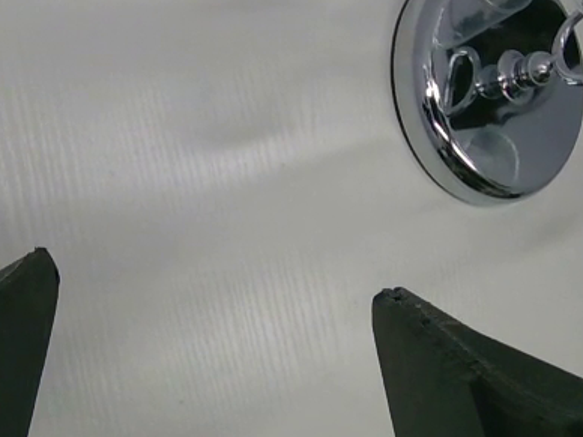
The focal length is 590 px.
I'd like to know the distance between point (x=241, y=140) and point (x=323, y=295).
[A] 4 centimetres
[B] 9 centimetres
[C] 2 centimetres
B
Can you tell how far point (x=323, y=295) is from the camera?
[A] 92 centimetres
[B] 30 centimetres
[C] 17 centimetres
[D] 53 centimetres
B
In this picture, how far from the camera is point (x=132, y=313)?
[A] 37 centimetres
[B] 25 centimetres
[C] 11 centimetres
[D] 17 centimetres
B
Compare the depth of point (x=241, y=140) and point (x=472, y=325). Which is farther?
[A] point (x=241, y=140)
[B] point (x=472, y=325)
B
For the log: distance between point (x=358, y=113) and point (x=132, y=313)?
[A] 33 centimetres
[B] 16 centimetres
B
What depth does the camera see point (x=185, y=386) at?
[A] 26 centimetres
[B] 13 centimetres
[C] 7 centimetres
A
